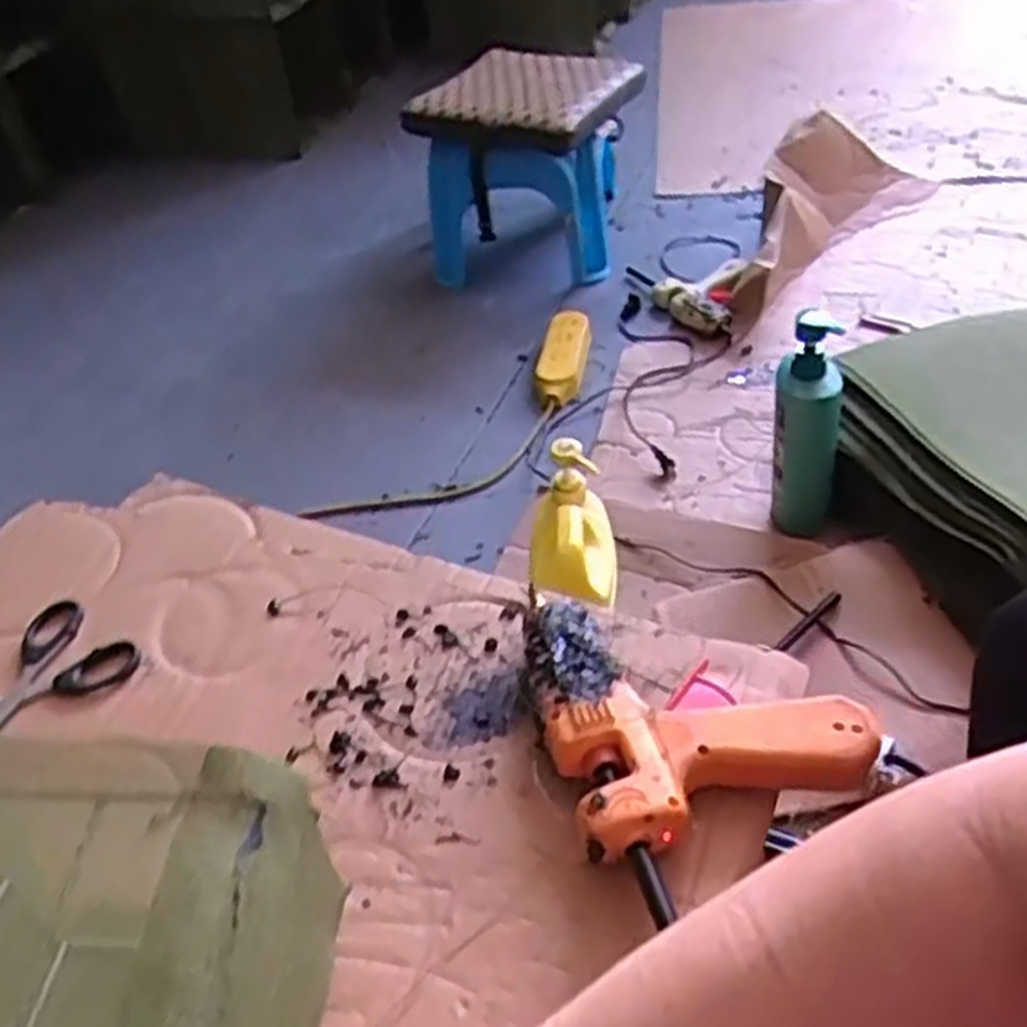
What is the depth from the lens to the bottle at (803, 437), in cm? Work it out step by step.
Opposite edges: (812, 308), (802, 538)
Real size parallel to the image plane ≈ 24.2 cm
Apparent size = √((812 − 802)² + (538 − 308)²) = 230 px
Focal length ≈ 1030 px
Depth = focal length × real size / apparent size = 1030 × 24.2 / 230 = 108.4 cm
